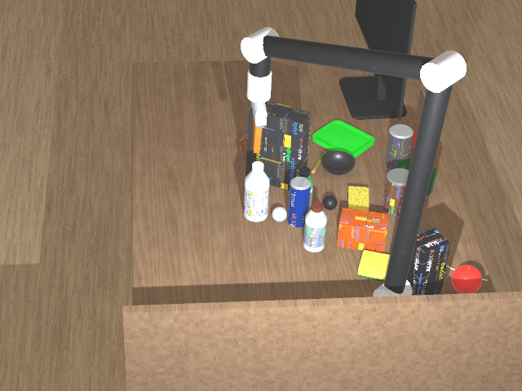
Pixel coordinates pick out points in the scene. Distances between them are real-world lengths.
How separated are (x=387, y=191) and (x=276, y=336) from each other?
0.74 m

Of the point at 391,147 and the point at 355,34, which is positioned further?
the point at 355,34

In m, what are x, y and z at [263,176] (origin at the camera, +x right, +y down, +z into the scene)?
(0.005, -0.049, 2.863)

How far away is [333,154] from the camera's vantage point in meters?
3.14

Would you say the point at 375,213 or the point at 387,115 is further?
the point at 387,115

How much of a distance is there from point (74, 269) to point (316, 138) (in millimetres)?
1057

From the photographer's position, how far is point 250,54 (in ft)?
8.24

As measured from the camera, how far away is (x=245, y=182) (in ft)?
9.44

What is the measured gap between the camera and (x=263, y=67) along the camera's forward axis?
2534 millimetres

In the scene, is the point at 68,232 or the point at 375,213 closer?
the point at 375,213

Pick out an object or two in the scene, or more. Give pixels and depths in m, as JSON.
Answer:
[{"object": "bottle", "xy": [315, 228], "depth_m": 2.798}, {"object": "sponge", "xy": [358, 198], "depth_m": 2.980}]

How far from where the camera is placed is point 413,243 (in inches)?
97.26

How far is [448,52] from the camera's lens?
218.9 centimetres

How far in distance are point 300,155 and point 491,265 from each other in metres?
1.21

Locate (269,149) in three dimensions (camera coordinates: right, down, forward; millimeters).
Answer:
(23, -122, 2984)

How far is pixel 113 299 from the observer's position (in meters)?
3.69

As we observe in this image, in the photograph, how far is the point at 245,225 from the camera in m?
2.92

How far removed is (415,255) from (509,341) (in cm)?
30.2
